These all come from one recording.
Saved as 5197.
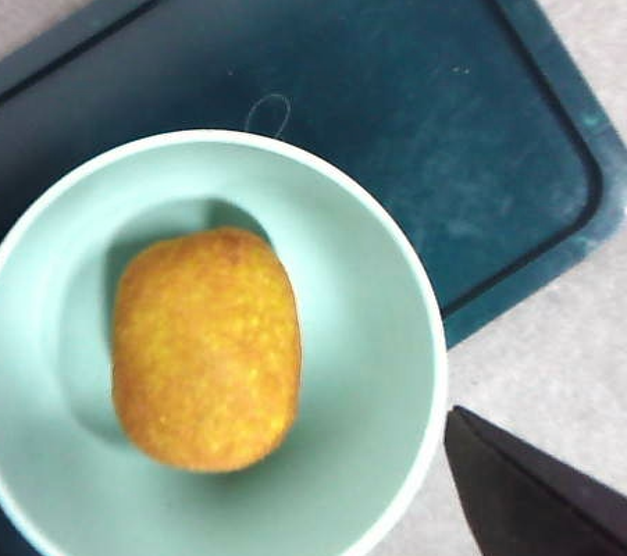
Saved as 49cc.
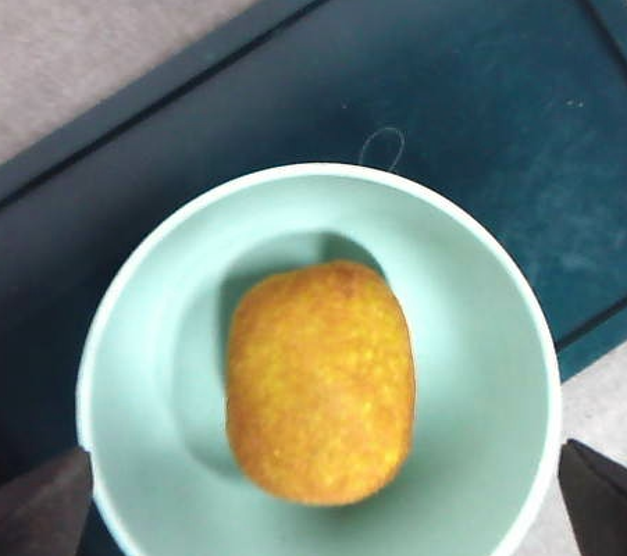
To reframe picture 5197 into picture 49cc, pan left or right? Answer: Left.
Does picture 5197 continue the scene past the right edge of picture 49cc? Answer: Yes.
